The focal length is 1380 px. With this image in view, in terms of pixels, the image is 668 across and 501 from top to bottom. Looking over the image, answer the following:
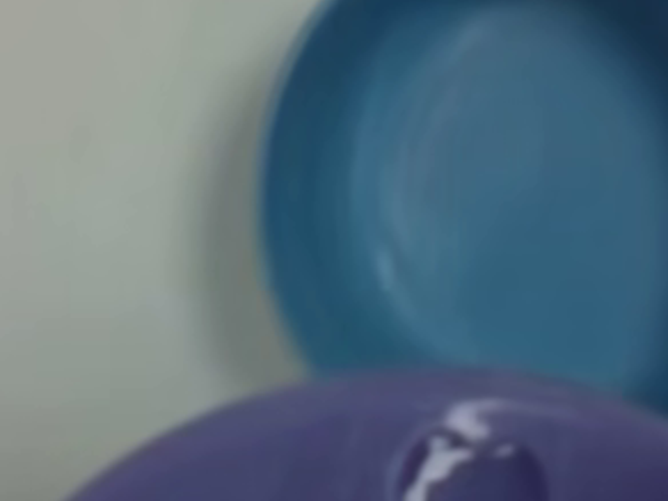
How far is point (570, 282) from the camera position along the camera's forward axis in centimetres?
30.5

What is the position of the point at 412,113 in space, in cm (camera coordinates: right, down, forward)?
(1.7, -3.0, 30.4)

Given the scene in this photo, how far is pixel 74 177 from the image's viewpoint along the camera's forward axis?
31.9 centimetres

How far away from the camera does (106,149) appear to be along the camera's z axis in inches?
12.47

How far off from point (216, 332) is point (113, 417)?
0.106ft

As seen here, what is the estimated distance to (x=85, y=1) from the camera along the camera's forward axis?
313mm

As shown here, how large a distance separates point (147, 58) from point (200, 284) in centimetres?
5.3

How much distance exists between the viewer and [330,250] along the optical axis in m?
0.303

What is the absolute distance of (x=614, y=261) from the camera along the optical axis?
0.993ft

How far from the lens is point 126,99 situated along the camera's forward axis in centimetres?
31.4

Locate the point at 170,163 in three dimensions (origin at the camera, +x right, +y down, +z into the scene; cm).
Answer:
(-3.7, -2.0, 31.5)

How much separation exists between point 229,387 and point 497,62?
0.096 m

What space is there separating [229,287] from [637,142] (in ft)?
0.317

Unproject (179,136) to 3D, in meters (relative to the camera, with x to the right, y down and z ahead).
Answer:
(-0.035, -0.026, 0.314)

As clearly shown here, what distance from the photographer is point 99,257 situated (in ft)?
1.056

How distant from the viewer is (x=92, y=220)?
1.052 ft

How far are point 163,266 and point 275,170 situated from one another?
0.045 m
